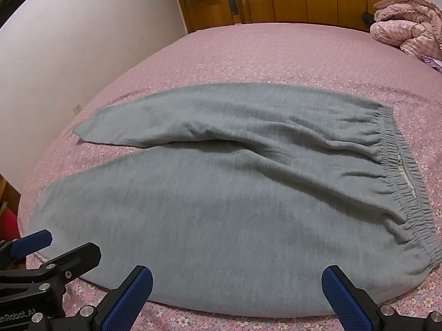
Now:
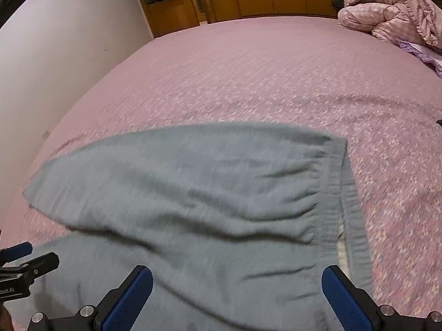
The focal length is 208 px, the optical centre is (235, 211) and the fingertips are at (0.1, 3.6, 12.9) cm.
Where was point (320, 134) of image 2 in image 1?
[375, 102]
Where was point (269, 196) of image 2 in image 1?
[348, 130]
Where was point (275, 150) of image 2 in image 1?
[344, 107]
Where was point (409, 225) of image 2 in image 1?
[441, 167]
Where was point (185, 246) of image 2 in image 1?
[290, 151]
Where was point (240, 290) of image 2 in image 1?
[340, 181]
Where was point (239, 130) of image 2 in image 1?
[315, 92]
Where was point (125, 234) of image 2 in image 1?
[234, 136]
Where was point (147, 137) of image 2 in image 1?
[231, 87]
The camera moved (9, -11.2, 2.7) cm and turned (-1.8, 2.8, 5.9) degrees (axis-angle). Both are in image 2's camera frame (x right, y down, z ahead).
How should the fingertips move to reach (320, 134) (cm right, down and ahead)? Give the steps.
In image 1: (375, 102)
Lens distortion: too large to triangulate
Depth: about 22.4 cm
Right of the camera: about 10.3 cm
Down from the camera: about -9.4 cm
Offset = (right, down, depth) - fingertips = (10.3, -9.4, 22.4) - (0.1, 3.6, 12.9) = (10.2, -13.0, 9.5) cm
Between the fingers? no
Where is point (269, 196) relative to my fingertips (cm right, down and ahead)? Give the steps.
In image 1: (348, 130)
Lens distortion: too large to triangulate
Depth: about 20.1 cm
Right of the camera = (x - centre x) * depth / focal length = (269 - 235) * 20.1 / 208 = 3.3 cm
Down from the camera = (y - centre y) * depth / focal length = (196 - 211) * 20.1 / 208 = -1.4 cm
Offset = (right, down, depth) - fingertips = (3.3, -1.4, 20.1) - (0.1, 3.6, 12.9) = (3.2, -5.0, 7.2) cm
Between the fingers? no
